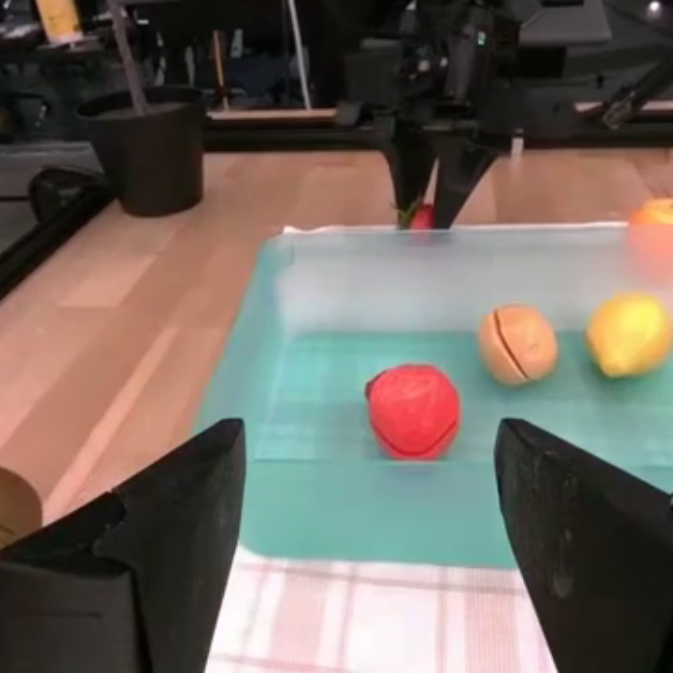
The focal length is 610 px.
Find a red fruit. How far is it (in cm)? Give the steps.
Location: (412, 406)
Endpoints: (369, 411), (458, 411)
Apparent span = 458 − 369 = 89 px
True span ≈ 4.1 cm
Distance from the camera = focal length × true span ÷ apparent span = 610 × 4.1 ÷ 89 = 28.1 cm
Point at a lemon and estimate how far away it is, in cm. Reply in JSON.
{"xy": [629, 335], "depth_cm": 31.3}
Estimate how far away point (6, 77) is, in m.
3.332
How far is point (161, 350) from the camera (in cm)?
39.9
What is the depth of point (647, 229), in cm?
34.3
